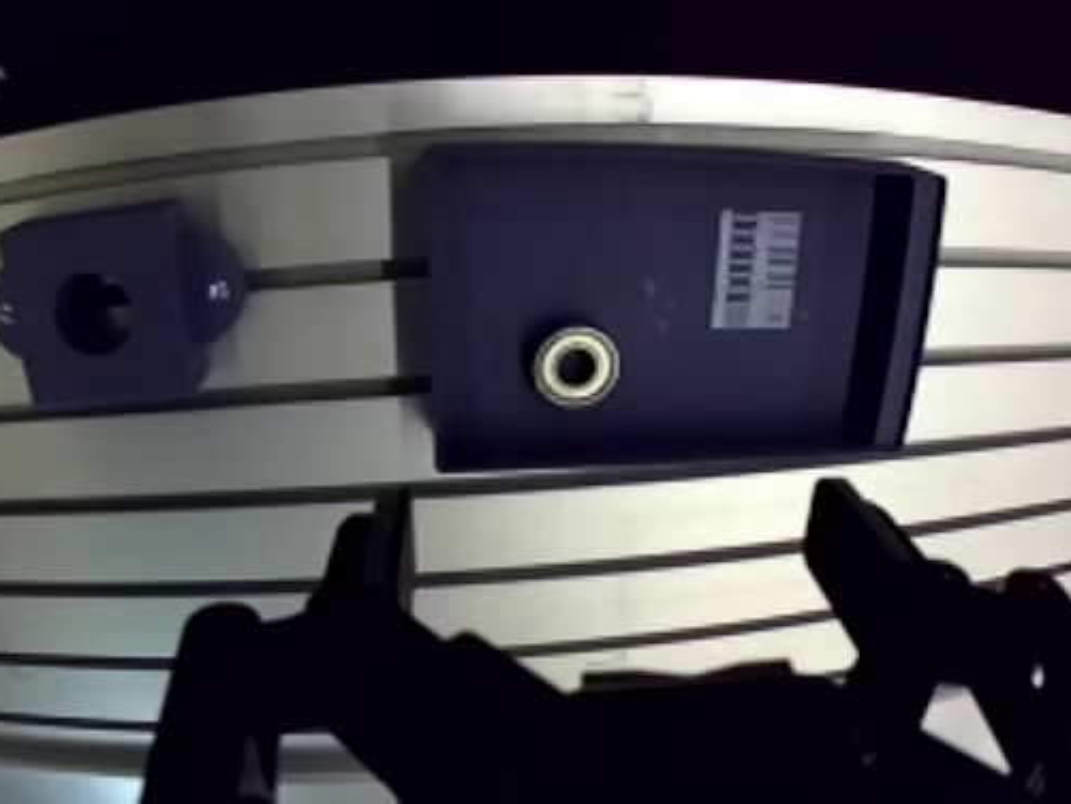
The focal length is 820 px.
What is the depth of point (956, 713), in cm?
44.4
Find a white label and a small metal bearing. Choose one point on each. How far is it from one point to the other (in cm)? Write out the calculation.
White label: at (757, 261), depth ≈ 31.9 cm
Small metal bearing: at (578, 356), depth ≈ 33.0 cm
Offset across the image ≈ 8.4 cm
Depth offset = 33.0 - 31.9 = 1.1 cm
Straight-line distance = √(offset across the image² + depth offset²) = √(8.4² + 1.1²) = 8.5 cm
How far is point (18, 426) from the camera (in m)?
0.339
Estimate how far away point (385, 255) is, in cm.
31.7
